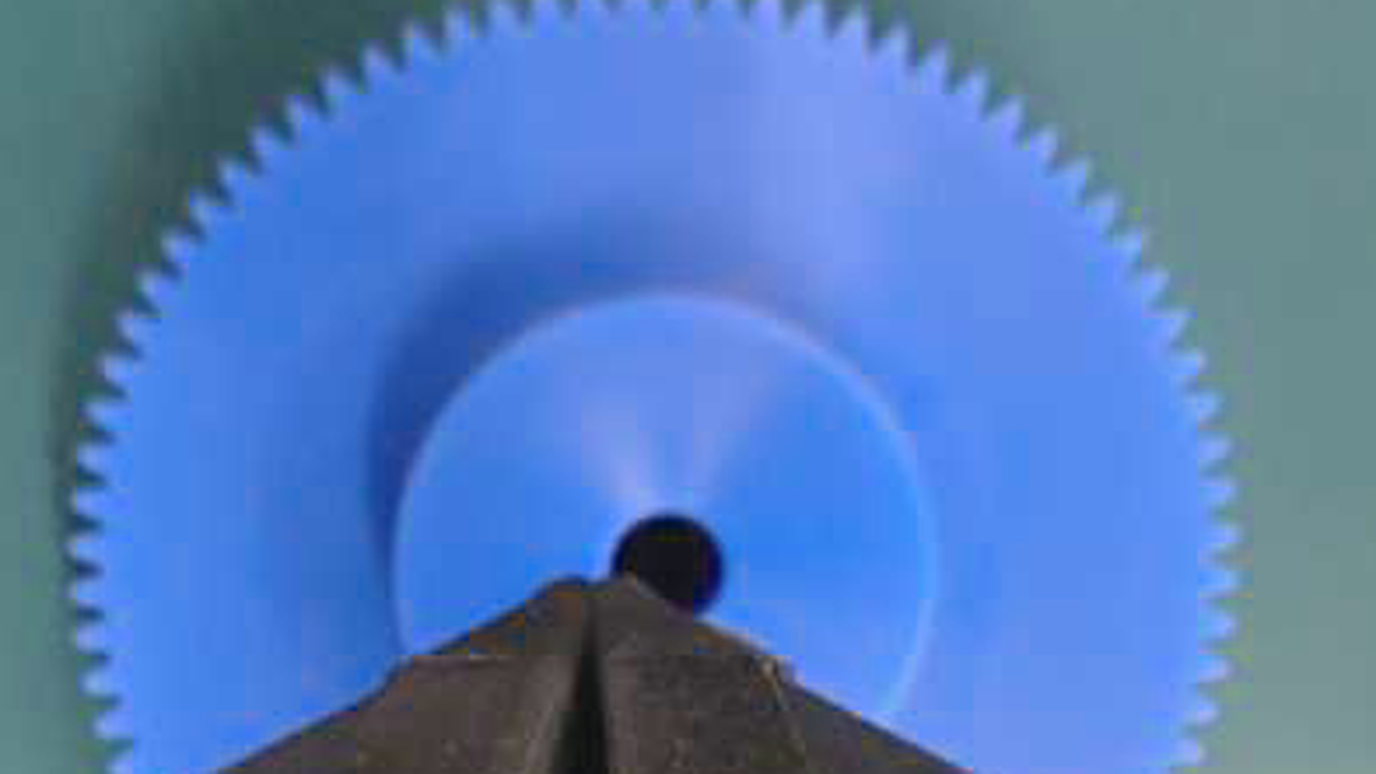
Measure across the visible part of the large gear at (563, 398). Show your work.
Physical size ≈ 12.4 cm
Opposite edges: (104, 379), (1210, 426)
Size in pixels = √((1210 − 104)² + (426 − 379)²) = 1107 px
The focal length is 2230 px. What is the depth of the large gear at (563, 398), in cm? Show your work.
Distance = focal length × physical size ÷ size in pixels = 2230 × 12.4 ÷ 1107 = 25.0 cm
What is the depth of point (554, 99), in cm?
24.7
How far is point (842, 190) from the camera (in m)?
0.249
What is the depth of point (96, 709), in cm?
25.7
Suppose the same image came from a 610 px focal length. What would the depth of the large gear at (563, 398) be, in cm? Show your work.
Distance = focal length × physical size ÷ size in pixels = 610 × 12.4 ÷ 1107 = 6.8 cm
